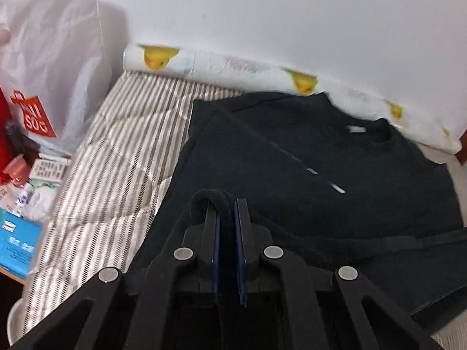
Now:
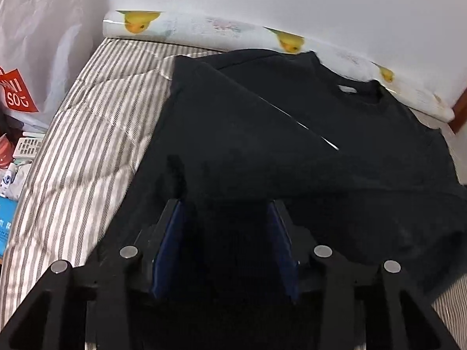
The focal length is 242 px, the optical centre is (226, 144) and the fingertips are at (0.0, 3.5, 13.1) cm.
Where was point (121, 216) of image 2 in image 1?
[143, 255]
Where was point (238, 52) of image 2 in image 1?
[254, 95]
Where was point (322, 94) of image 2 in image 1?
[332, 135]
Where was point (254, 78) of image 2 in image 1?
[268, 122]
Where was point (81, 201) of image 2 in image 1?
[103, 237]
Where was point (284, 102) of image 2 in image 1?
[294, 146]
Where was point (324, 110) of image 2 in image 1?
[332, 153]
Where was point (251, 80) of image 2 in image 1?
[265, 124]
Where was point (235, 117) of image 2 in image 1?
[249, 164]
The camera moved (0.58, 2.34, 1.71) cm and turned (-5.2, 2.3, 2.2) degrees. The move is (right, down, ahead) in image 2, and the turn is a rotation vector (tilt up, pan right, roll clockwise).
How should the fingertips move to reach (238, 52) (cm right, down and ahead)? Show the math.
Match in image 1: (254, 95)
Lens distortion: too large to triangulate
Depth ~ 31.0 cm
Right of the camera ~ 1.6 cm
Down from the camera ~ -12.4 cm
Offset = (right, down, depth) - fingertips = (1.6, -12.4, 31.0) - (0.0, 3.5, 13.1) = (1.6, -15.9, 17.9) cm
Between the fingers? no
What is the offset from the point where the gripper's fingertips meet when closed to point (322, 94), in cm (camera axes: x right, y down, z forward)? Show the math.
Match in image 1: (332, 135)
Lens distortion: too large to triangulate
Depth ~ 30.4 cm
Right of the camera ~ 12.9 cm
Down from the camera ~ -6.7 cm
Offset = (right, down, depth) - fingertips = (12.9, -6.7, 30.4) - (0.0, 3.5, 13.1) = (12.9, -10.2, 17.3) cm
Between the fingers? no
